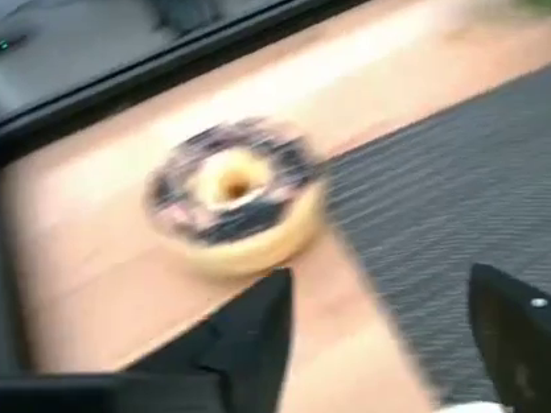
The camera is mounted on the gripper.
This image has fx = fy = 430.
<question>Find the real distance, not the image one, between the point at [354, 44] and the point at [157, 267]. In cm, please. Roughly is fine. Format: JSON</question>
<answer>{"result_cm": 19}</answer>
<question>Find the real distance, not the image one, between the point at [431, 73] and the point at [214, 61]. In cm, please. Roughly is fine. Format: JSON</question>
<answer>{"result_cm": 15}</answer>
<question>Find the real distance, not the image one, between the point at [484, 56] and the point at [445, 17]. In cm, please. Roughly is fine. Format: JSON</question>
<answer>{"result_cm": 5}</answer>
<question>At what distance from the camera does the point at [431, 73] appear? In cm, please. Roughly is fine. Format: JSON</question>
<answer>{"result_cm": 26}</answer>
